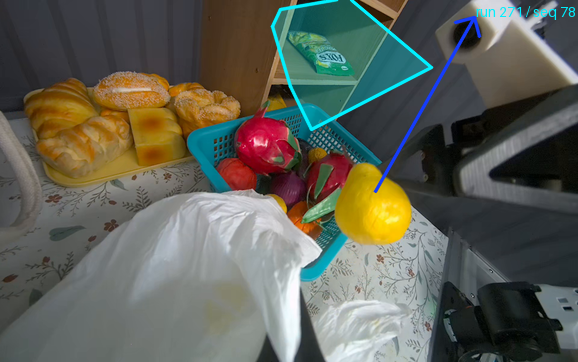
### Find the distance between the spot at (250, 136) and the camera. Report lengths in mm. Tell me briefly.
Looks like 303 millimetres.

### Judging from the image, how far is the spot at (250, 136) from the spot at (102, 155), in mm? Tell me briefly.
Best guess: 231 millimetres.

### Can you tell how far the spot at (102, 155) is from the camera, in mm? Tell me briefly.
310 millimetres, roughly.

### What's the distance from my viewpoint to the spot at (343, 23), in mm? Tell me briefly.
Somewhere near 537 millimetres.

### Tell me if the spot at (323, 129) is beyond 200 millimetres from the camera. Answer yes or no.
yes

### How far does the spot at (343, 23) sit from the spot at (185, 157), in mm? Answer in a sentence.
That's roughly 511 millimetres.

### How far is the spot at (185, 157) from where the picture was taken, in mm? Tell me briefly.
Around 391 millimetres.

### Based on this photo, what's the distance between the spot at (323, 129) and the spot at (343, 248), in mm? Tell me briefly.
Estimated: 273 millimetres.

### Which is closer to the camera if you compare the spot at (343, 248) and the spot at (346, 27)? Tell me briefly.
Going with the spot at (343, 248).

